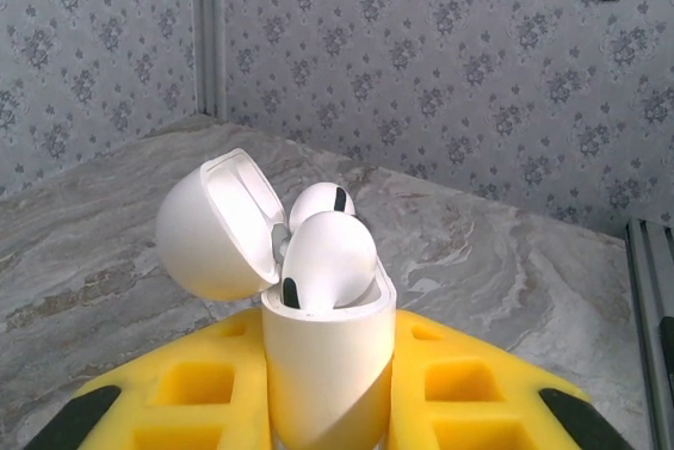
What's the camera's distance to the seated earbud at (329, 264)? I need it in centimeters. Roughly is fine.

7 centimeters

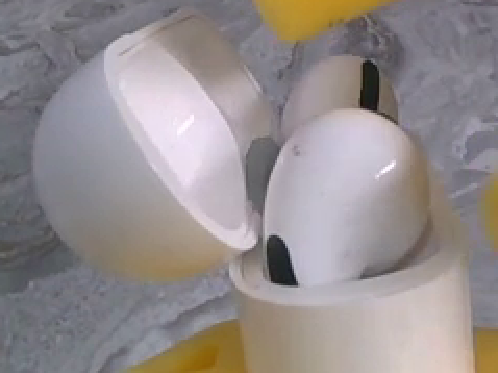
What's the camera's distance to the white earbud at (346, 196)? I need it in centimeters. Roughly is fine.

7 centimeters

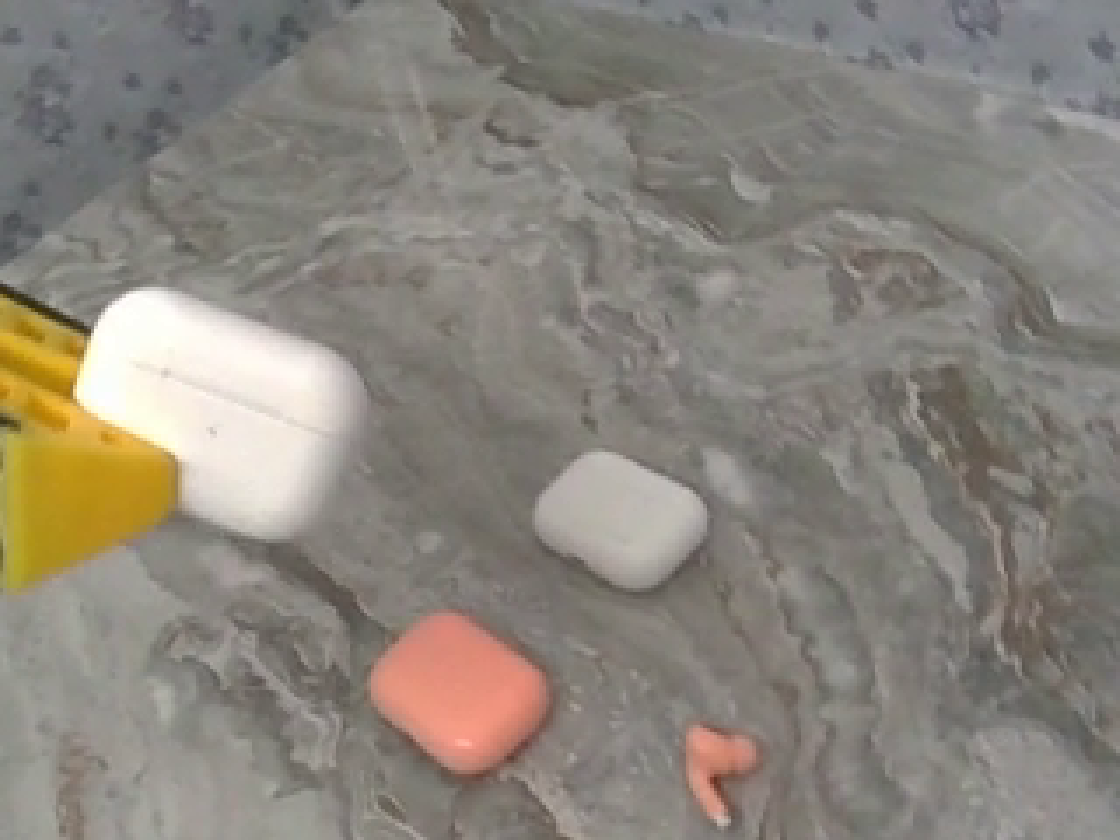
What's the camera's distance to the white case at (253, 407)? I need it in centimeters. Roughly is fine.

28 centimeters

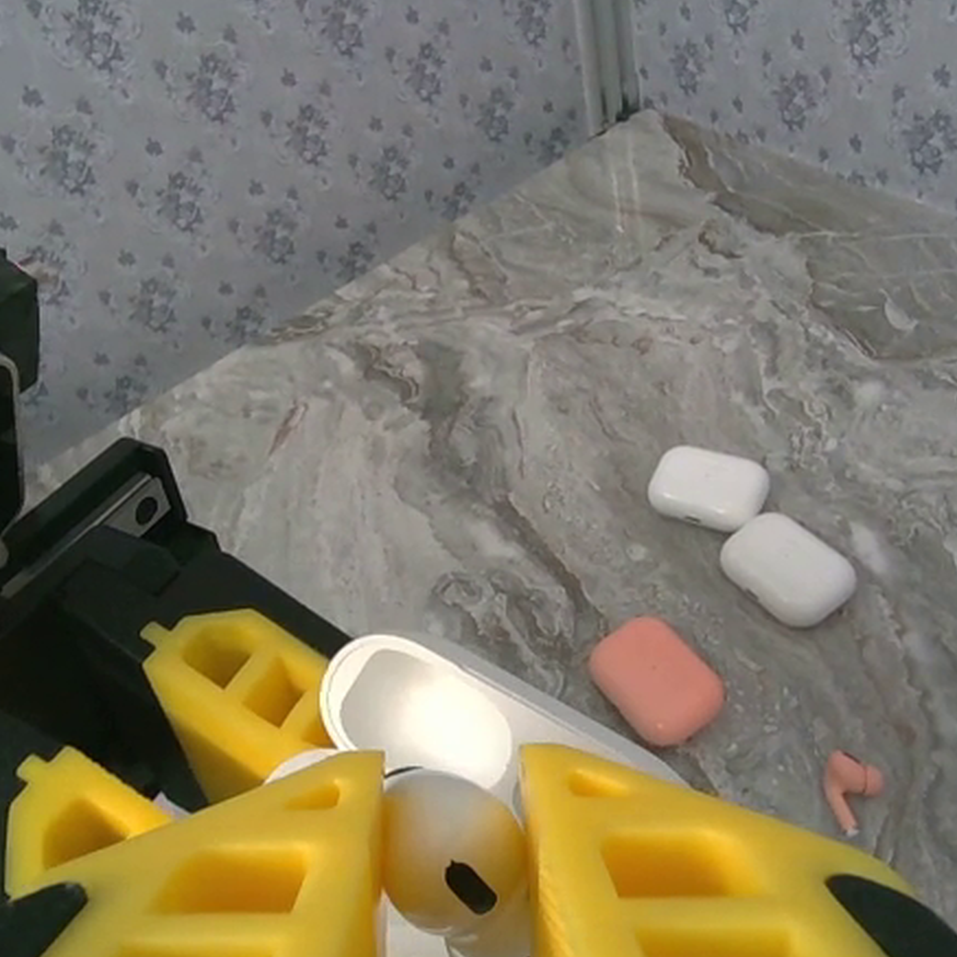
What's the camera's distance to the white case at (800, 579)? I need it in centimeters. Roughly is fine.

40 centimeters

